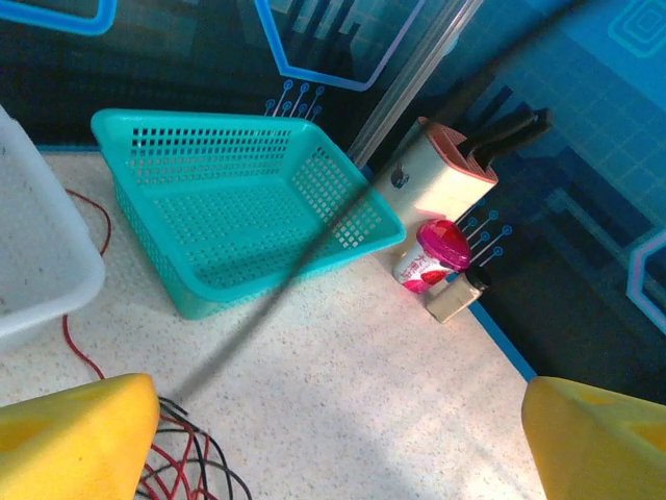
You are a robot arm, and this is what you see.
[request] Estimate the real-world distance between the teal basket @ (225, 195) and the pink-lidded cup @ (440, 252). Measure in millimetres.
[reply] About 332 mm
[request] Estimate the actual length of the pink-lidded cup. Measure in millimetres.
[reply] About 131 mm
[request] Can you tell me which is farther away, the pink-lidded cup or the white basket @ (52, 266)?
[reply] The pink-lidded cup
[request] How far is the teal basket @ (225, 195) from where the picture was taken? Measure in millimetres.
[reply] About 598 mm
